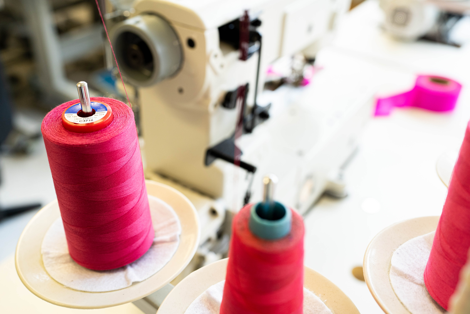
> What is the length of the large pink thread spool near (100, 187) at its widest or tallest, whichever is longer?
around 13.7 cm
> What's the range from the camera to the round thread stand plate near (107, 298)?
It's 47.8 cm away.
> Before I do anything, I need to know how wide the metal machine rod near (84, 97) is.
I'd say 0.8 cm.
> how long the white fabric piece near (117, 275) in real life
It's about 11.2 cm long.
